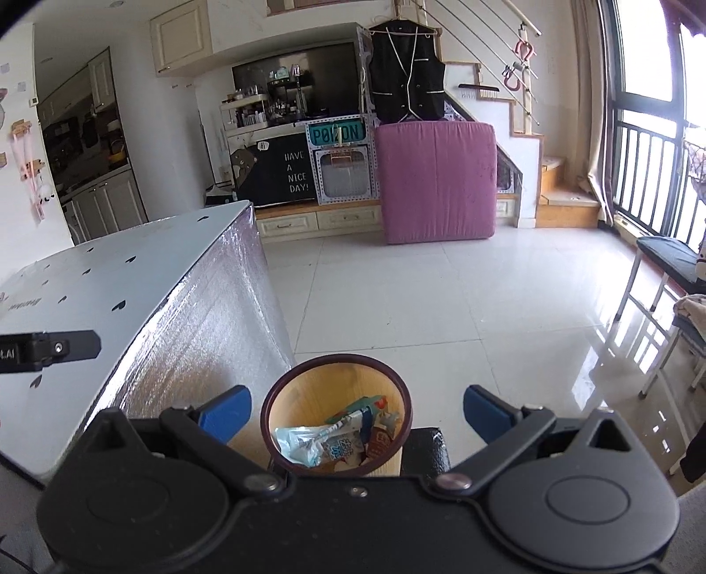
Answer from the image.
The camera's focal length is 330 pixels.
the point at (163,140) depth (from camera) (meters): 1.87
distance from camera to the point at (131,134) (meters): 1.82
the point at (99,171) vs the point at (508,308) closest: point at (508,308)
